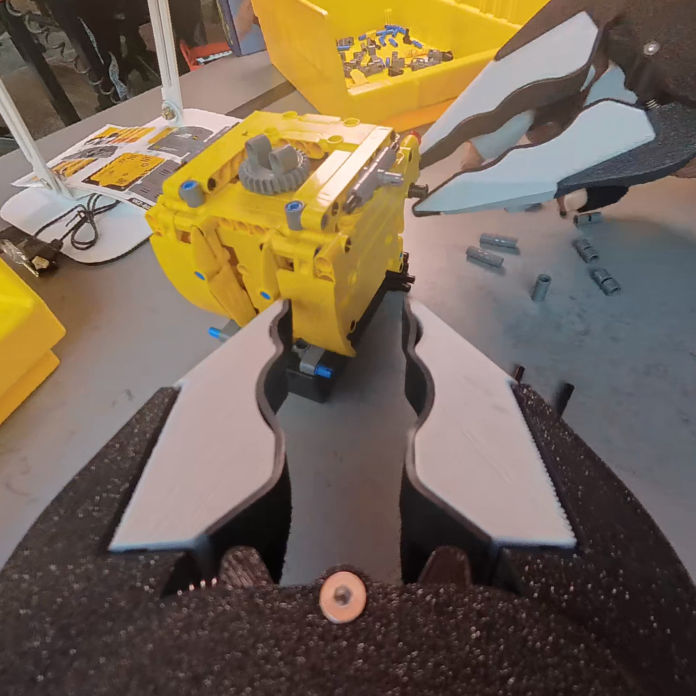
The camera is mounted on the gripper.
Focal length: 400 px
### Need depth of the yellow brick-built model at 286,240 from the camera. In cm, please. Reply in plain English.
The distance from the camera to the yellow brick-built model at 286,240 is 14.2 cm.

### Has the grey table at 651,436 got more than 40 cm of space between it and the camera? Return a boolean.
False

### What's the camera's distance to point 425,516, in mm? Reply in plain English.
The camera is separated from point 425,516 by 73 mm.

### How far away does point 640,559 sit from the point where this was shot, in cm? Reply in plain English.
In camera coordinates, point 640,559 has a depth of 6.0 cm.

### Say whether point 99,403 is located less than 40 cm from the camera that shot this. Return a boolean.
True

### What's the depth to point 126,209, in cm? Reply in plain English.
Point 126,209 has a depth from the camera of 33.4 cm.

